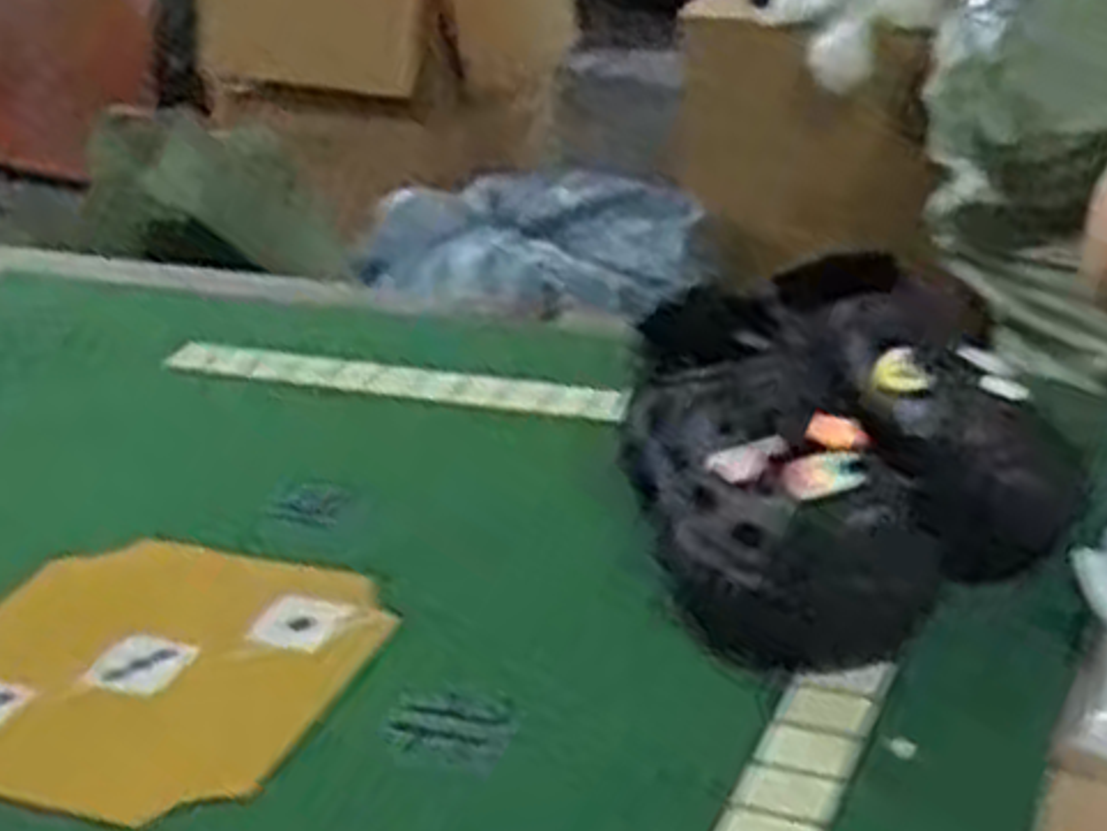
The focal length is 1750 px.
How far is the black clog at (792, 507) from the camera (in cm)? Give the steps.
Edges: (671, 296), (864, 666)
Actual size ≈ 21.5 cm
Size in the image = √((864 - 671)² + (666 - 296)²) = 417 px
Distance from the camera = focal length · actual size / size in the image = 1750 · 21.5 / 417 = 90.2 cm
